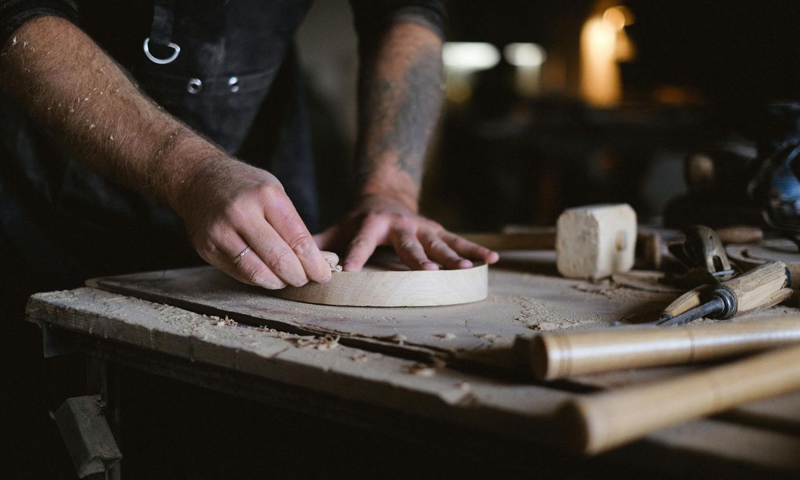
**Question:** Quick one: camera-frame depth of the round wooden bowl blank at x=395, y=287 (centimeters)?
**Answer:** Around 91 centimeters.

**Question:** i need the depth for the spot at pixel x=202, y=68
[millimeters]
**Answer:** It's roughly 1242 millimeters from the lens.

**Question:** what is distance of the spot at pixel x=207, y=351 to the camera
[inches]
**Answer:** The camera is 31 inches from the spot at pixel x=207, y=351.

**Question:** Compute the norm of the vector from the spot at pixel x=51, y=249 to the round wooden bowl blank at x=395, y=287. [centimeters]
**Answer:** Close to 57 centimeters.

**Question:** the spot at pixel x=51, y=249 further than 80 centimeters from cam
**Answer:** yes

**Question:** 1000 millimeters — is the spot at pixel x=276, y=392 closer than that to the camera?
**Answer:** yes

